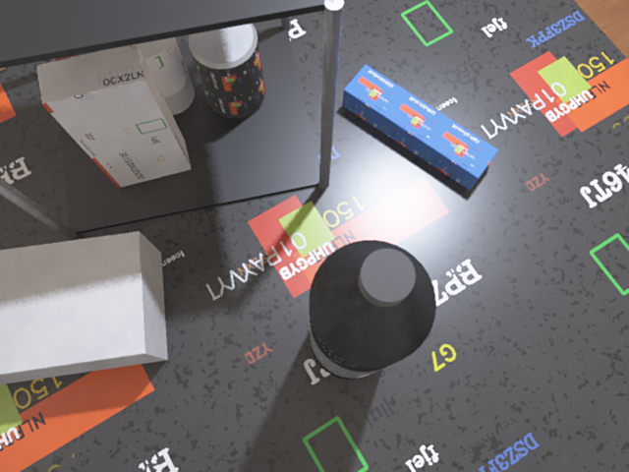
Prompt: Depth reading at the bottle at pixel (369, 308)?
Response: ~312 millimeters

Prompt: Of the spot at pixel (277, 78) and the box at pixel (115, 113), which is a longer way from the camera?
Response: The spot at pixel (277, 78)

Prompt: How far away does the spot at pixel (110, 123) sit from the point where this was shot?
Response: ~507 millimeters

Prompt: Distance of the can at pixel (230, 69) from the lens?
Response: ~562 millimeters

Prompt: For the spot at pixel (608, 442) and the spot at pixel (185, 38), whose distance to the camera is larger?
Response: The spot at pixel (185, 38)

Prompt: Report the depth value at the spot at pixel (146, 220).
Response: ~628 millimeters

